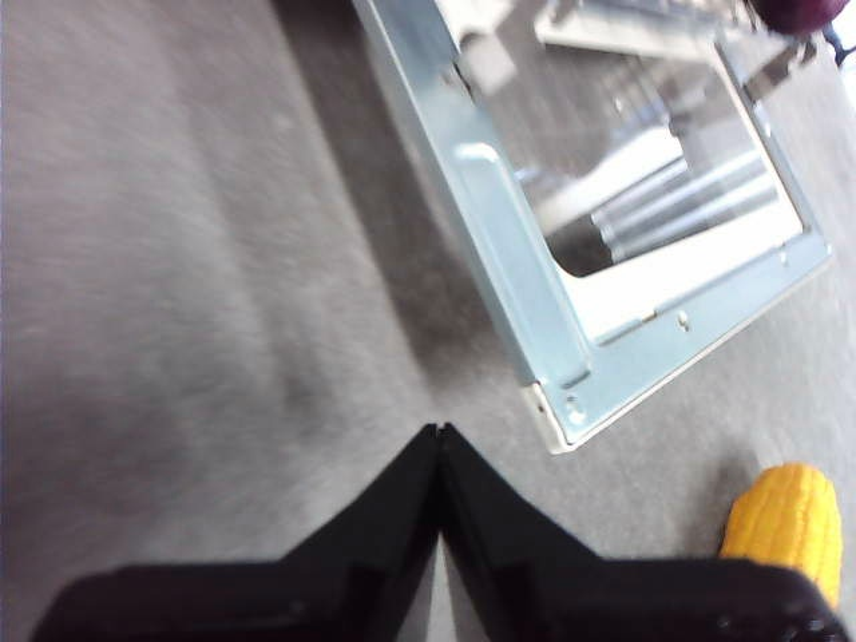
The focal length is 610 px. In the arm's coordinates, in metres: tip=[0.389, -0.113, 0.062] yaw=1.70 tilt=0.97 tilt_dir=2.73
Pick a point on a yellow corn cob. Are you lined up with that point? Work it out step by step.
Yellow corn cob: at (785, 520)
Where the gripper would land if it went straight down: (325, 500)
Offset right in the image ≈ 0.199 m
Offset up in the image ≈ 0.006 m (measured in the arm's xy plane; from this camera angle, the point appears below the landing spot)
Image right, in the arm's axes = (cos(yaw), sin(yaw)) = (cos(1.70), sin(1.70)) = (-0.129, 0.992)
Image up, in the arm's axes = (-sin(yaw), cos(yaw)) = (-0.992, -0.129)
Move = offset right × image right + offset up × image up = 0.199 × (-0.129, 0.992) + 0.006 × (-0.992, -0.129) = (-0.032, 0.197) m
New position = tip + move = (0.389, -0.113) + (-0.032, 0.197) = (0.357, 0.084) m
Length of the move = √((-0.032)² + 0.197²) = 0.200 m
Lined up (within 0.02 m)? 0.200 ≥ 0.02, so no
